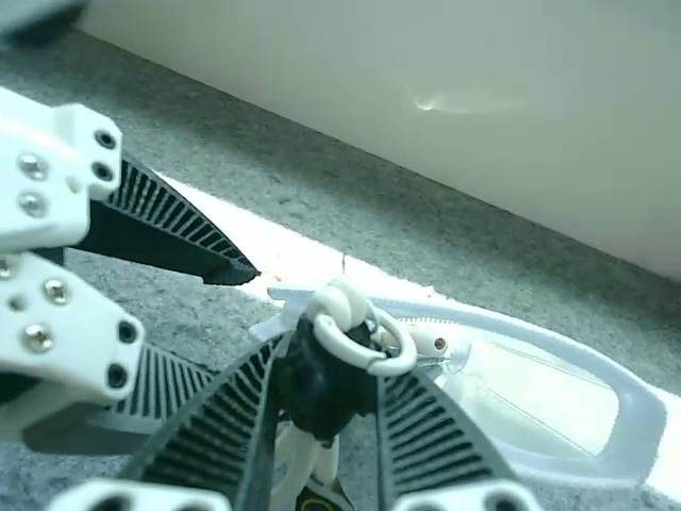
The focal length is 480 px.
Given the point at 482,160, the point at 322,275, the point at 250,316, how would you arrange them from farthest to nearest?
the point at 482,160
the point at 322,275
the point at 250,316

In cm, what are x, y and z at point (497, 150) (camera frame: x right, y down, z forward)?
(14.6, -10.6, 48.5)

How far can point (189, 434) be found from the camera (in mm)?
84

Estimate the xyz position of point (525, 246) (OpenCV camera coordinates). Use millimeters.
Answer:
(173, -10, 484)

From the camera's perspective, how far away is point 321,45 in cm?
47.2

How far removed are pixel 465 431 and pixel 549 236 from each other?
46.7 cm

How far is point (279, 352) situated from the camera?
0.380 feet

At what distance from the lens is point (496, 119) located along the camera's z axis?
46.6 cm

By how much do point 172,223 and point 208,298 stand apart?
0.186 m

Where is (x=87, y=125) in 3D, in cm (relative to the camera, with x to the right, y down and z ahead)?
(-6.8, -3.4, 12.4)

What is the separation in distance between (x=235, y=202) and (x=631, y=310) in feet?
1.244

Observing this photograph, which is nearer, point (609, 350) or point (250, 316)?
point (250, 316)

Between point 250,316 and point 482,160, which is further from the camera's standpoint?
point 482,160

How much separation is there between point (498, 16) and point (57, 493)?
449mm

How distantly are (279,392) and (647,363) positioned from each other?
15.88 inches

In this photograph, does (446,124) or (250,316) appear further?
(446,124)

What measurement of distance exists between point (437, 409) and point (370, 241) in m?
0.332

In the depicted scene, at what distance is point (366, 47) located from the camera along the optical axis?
0.461 m

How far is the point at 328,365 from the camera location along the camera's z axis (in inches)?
4.28

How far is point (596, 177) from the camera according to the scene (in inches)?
18.56

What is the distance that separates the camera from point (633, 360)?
0.406 meters

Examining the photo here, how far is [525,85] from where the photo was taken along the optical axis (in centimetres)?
43.9

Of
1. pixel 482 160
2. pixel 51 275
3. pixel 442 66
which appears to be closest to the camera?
pixel 51 275
